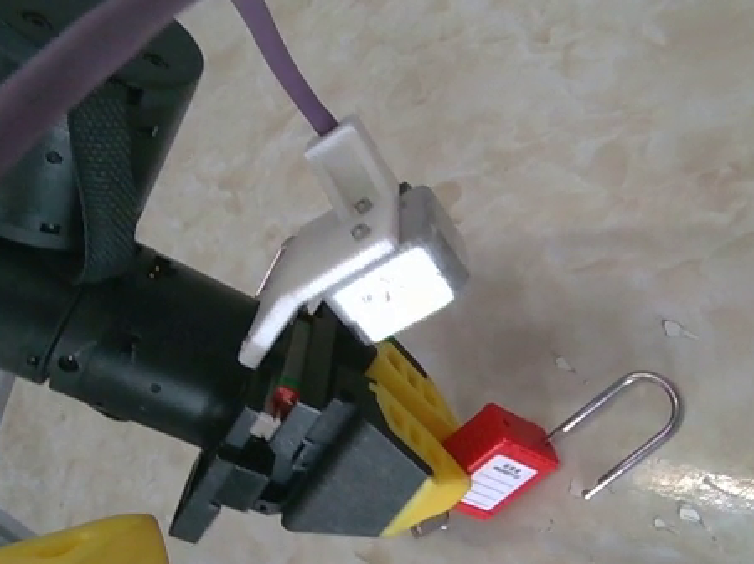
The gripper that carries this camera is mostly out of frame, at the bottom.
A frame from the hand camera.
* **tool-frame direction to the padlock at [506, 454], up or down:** down
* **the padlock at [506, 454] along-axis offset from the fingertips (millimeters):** 140
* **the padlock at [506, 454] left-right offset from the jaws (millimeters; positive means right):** 18
